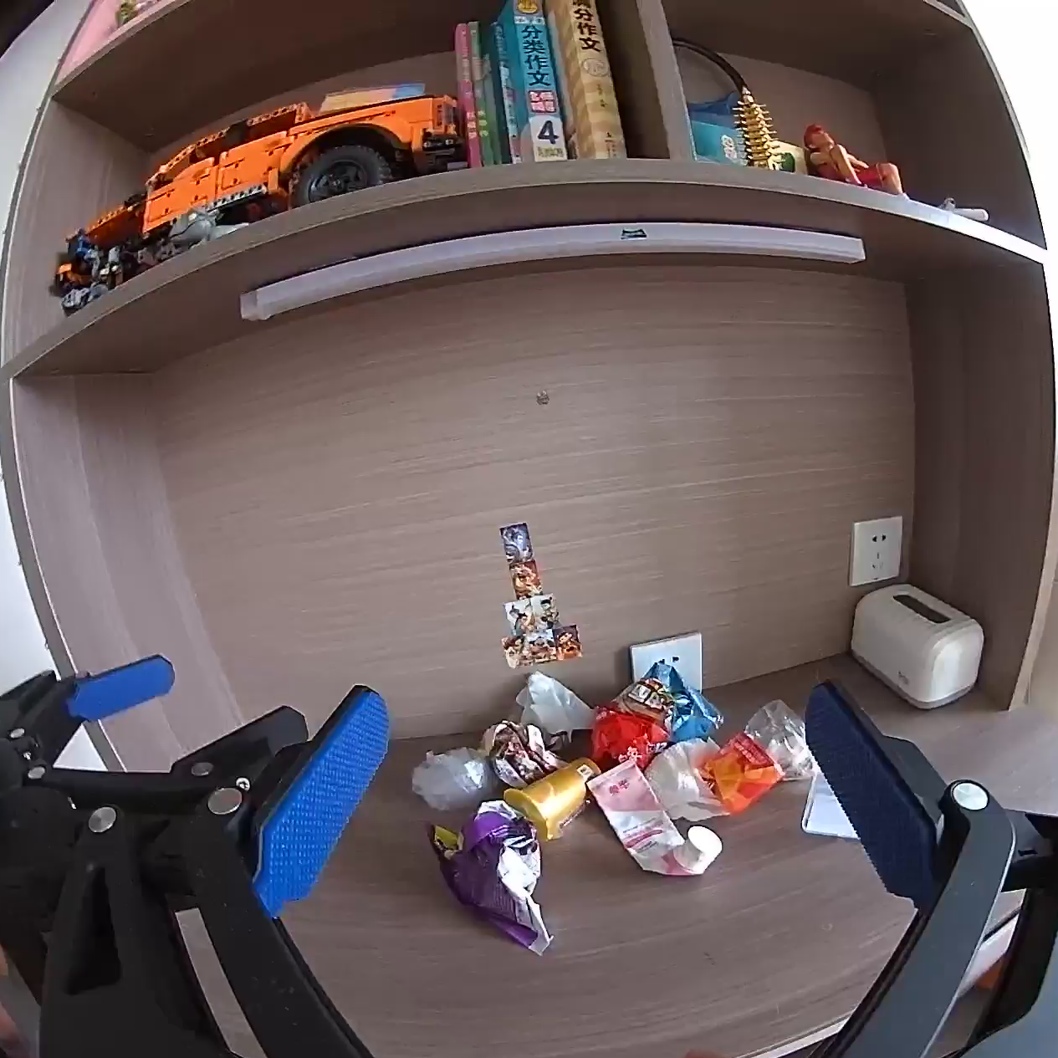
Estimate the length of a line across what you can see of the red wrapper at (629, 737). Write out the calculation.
True size ≈ 7.3 cm
Opposite edges: (592, 737), (668, 737)
Size in pixels = 668 − 592 = 76 px
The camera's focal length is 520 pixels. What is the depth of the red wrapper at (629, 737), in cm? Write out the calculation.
Depth = focal length × true size / size in pixels = 520 × 7.3 / 76 = 49.9 cm
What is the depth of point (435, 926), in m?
0.316
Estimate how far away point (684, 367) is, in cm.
50.2
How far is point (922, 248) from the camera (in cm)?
34.1
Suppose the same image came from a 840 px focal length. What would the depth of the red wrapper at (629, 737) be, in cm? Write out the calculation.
Depth = focal length × true size / size in pixels = 840 × 7.3 / 76 = 80.7 cm
